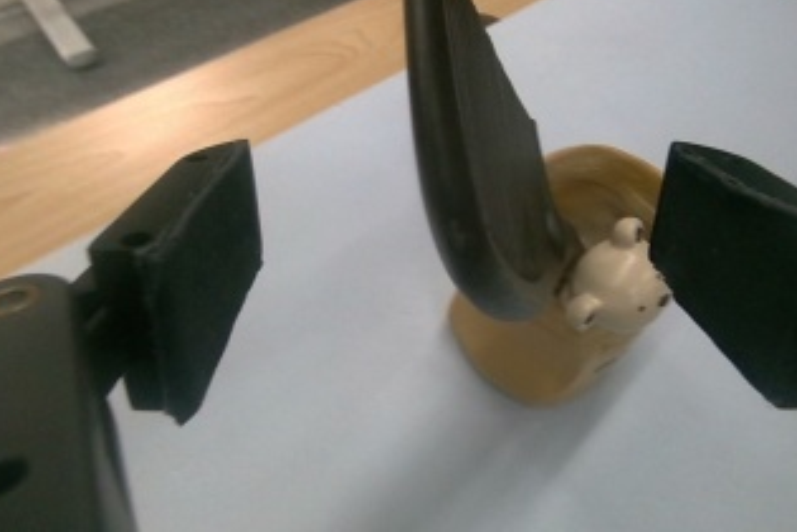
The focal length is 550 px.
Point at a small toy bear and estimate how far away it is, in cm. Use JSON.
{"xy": [618, 295], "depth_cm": 15.3}
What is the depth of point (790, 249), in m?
0.077
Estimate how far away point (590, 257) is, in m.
0.161
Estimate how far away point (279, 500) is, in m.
0.201
